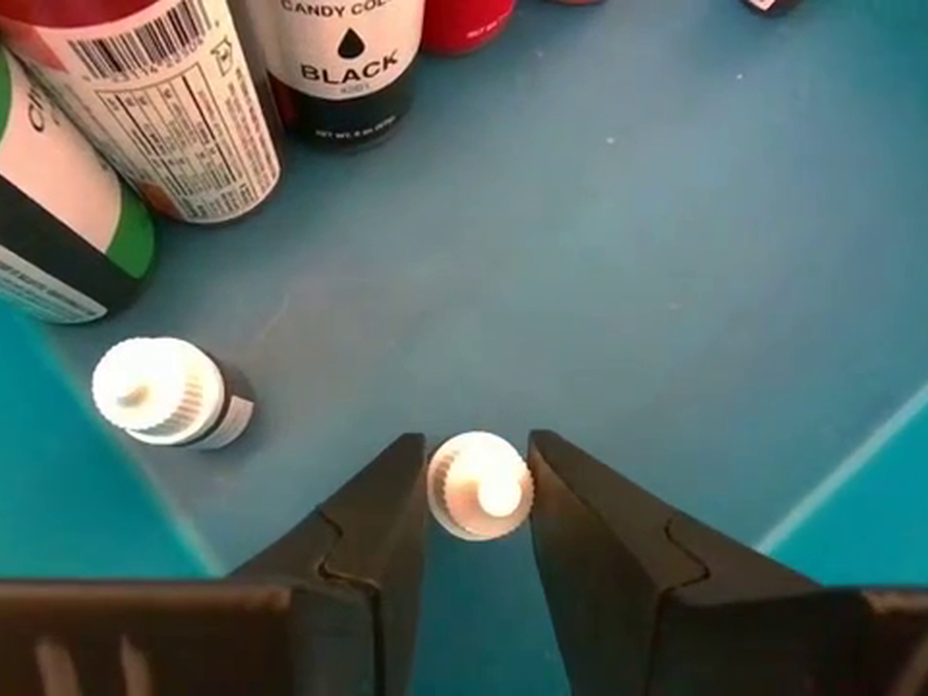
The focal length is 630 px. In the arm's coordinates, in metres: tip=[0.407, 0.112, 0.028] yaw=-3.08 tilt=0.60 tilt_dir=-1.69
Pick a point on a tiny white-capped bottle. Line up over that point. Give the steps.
Tiny white-capped bottle: pixel (480, 486)
Where the gripper would land: (481, 462)
Error right in the picture ~ -0.004 m
Error up in the picture ~ -0.005 m
Picture right, in the arm's axes = (cos(yaw), sin(yaw)) = (cos(-3.08), sin(-3.08)) = (-0.998, -0.062)
Picture up, in the arm's axes = (-sin(yaw), cos(yaw)) = (0.062, -0.998)
Move = error right * picture right + error up * picture up = -0.004 * (-0.998, -0.062) + (-0.005) * (0.062, -0.998) = (0.004, 0.005) m
New position = tip + move = (0.407, 0.112) + (0.004, 0.005) = (0.411, 0.117) m
Distance to move = sqrt(0.004**2 + 0.005**2) = 0.006 m
Lined up to begin with (within 0.02 m)? 0.006 < 0.02, so yes
